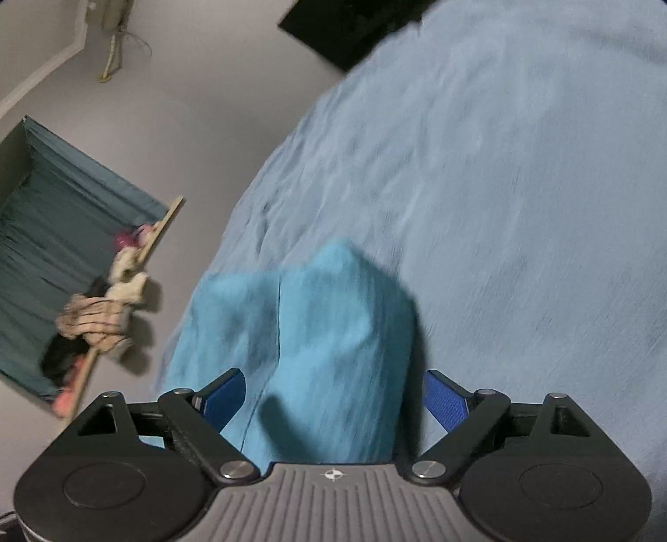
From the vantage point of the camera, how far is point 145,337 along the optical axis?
5.820 feet

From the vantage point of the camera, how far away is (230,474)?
2.11 inches

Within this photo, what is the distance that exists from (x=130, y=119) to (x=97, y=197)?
0.64 metres

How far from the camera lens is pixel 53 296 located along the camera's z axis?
5.201 ft

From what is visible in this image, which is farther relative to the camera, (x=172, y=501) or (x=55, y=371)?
(x=55, y=371)

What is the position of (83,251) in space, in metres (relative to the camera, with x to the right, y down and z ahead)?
(-1.743, -0.173, 1.800)

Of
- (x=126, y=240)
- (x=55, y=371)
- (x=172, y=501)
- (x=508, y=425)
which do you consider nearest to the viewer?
(x=172, y=501)

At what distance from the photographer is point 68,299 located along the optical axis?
1.66m

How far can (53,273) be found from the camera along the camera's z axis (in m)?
1.61

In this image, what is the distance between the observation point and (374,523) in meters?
0.04

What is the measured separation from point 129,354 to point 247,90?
1.86 meters

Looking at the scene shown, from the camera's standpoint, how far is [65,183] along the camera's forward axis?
1.77 meters

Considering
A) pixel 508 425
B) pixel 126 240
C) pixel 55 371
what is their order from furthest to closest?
pixel 126 240 → pixel 55 371 → pixel 508 425

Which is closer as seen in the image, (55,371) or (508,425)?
(508,425)

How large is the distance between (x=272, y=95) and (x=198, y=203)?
894 millimetres

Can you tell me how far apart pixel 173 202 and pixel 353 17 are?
1.62m

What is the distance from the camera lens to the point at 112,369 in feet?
5.30

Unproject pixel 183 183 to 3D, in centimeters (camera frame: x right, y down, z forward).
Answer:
(-105.6, -63.9, 209.7)

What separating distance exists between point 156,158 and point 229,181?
0.59 meters

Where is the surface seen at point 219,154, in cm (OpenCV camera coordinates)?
(-86.0, -89.8, 227.2)

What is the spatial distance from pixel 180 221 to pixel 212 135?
0.76 metres

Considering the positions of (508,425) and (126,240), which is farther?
(126,240)

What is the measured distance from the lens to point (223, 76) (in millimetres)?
1841
